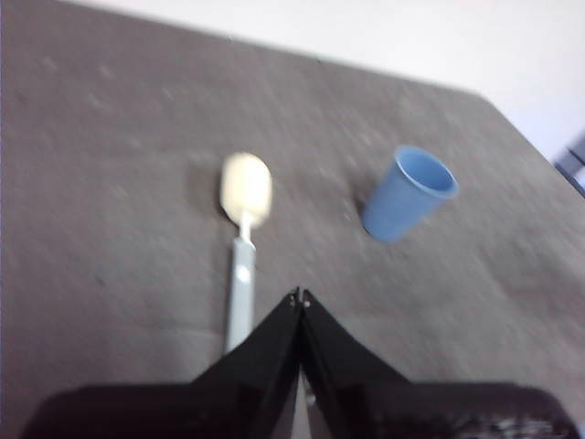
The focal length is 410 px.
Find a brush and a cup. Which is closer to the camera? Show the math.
Brush: pixel (244, 240), depth ≈ 42.7 cm
Cup: pixel (409, 192), depth ≈ 47.1 cm
Compare the depths: 42.7 < 47.1
Closer to the camera: brush
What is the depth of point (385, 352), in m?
0.424
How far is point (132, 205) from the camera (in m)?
0.423
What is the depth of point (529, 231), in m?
0.724
